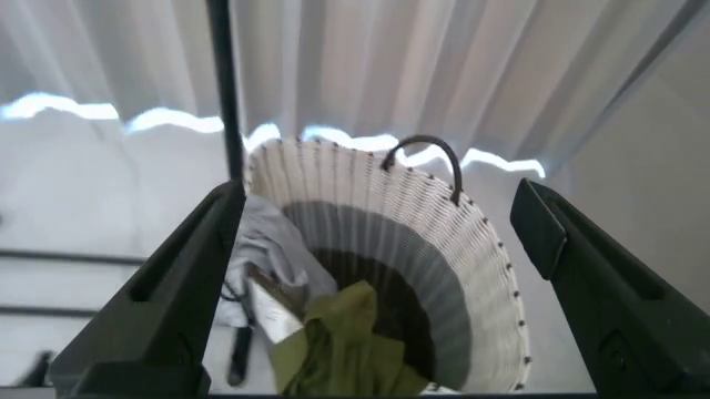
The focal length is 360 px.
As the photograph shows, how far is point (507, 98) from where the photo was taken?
47.22 inches

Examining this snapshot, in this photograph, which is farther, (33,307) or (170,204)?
(170,204)

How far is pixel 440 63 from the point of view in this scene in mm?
1095

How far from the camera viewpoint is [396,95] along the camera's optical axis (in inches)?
48.66

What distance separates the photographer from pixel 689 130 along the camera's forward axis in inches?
31.76

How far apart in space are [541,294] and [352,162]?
2.490 feet

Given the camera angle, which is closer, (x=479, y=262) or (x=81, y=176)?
(x=479, y=262)

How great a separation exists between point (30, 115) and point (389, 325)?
1375 millimetres

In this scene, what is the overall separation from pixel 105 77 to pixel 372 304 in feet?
4.024

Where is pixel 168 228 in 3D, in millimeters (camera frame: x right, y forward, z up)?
(-516, 1006, -79)

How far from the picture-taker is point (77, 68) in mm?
1183

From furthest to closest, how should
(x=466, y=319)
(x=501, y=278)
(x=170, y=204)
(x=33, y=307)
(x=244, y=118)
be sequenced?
(x=244, y=118) → (x=170, y=204) → (x=33, y=307) → (x=466, y=319) → (x=501, y=278)

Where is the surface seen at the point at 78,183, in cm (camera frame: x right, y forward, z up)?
(-81.8, 106.5, 5.2)

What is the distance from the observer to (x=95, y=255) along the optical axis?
917 mm

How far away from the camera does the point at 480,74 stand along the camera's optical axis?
1.135m

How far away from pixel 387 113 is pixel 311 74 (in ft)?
1.010

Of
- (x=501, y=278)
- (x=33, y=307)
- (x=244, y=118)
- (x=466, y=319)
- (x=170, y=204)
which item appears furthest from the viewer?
(x=244, y=118)

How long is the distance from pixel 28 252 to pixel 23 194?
224 millimetres

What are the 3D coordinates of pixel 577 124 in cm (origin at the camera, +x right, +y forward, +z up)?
(79.6, 125.0, 26.8)

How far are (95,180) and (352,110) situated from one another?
84.3cm

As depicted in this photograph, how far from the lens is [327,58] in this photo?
3.726 ft

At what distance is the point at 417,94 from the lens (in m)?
1.191
